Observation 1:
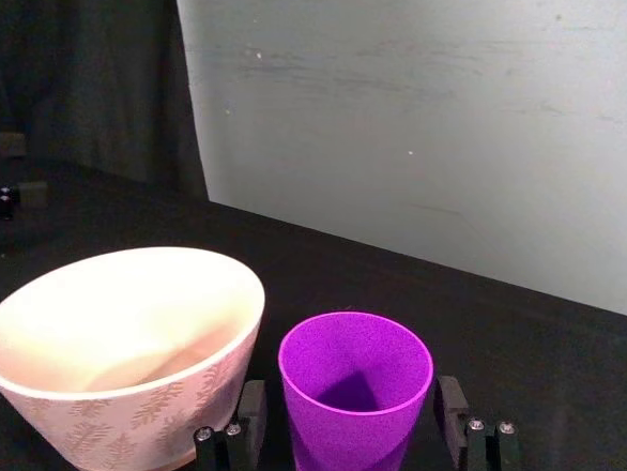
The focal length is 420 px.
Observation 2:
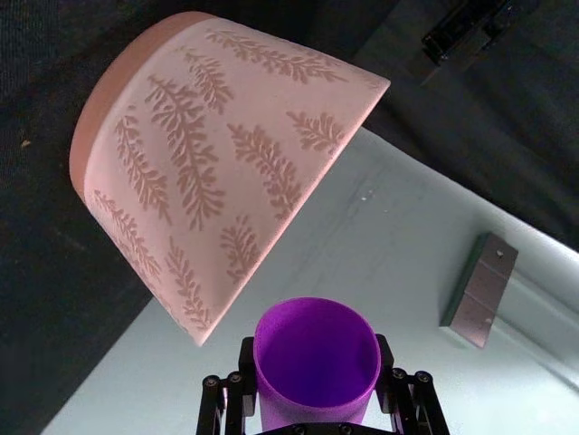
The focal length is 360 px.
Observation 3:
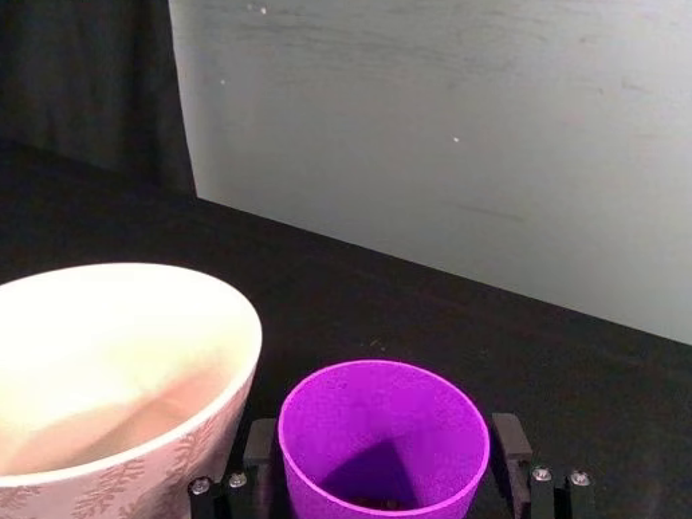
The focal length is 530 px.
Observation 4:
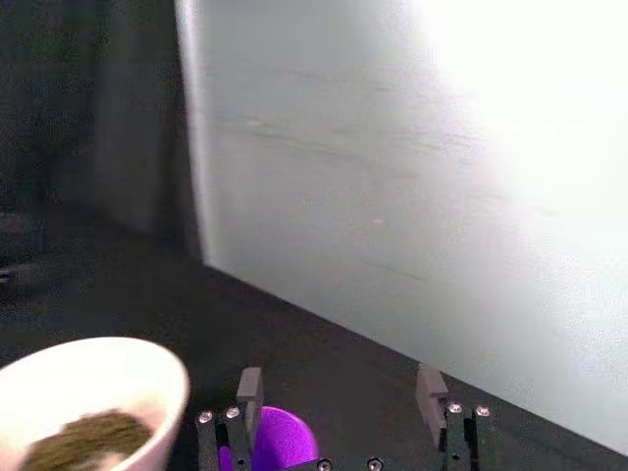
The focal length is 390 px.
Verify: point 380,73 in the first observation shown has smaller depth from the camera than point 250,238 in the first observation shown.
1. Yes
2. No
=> 2. No
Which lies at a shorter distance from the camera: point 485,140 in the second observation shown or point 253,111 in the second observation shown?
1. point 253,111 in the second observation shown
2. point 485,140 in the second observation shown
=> 1. point 253,111 in the second observation shown
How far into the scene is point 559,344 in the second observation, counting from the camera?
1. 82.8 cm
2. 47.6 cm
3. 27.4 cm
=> 1. 82.8 cm
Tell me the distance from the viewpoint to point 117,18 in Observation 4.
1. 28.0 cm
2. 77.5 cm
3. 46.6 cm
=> 2. 77.5 cm
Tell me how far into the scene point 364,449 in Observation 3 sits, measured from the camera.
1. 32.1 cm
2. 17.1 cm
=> 2. 17.1 cm
